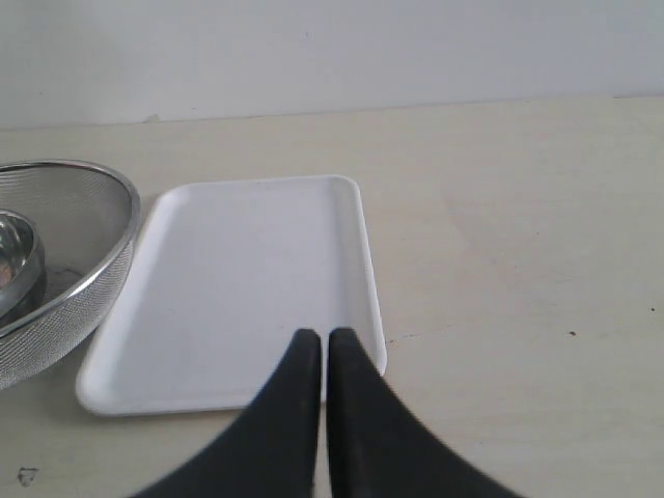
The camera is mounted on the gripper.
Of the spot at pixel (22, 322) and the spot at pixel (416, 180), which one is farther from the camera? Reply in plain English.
The spot at pixel (416, 180) is the more distant one.
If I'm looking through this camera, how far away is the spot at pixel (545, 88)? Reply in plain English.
Approximately 64.9 cm.
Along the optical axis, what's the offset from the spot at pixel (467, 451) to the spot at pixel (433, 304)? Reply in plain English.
The spot at pixel (433, 304) is farther by 9.3 cm.
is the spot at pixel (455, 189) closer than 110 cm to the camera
Yes.
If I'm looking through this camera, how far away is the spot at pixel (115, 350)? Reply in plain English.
35.3 cm.
